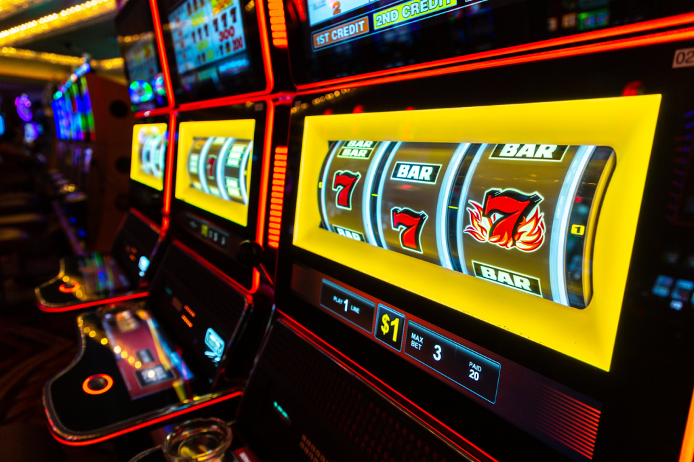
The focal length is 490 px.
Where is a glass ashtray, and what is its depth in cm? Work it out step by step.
Pixel: (198, 441)
Edge pixels: (162, 449), (231, 434)
Apparent span = √((231 - 162)² + (449 - 434)²) = 71 px
Physical span ≈ 11.1 cm
Distance from the camera = focal length · physical span / apparent span = 490 · 11.1 / 71 = 76.6 cm
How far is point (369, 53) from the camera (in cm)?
64.5
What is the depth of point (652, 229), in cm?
40.4
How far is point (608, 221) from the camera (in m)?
0.443
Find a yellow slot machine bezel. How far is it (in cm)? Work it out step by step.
Pixel: (503, 127)
Edge pixels: (298, 183), (634, 227)
Apparent span = √((634 - 298)² + (227 - 183)²) = 339 px
Physical span ≈ 35.3 cm
Distance from the camera = focal length · physical span / apparent span = 490 · 35.3 / 339 = 51.0 cm
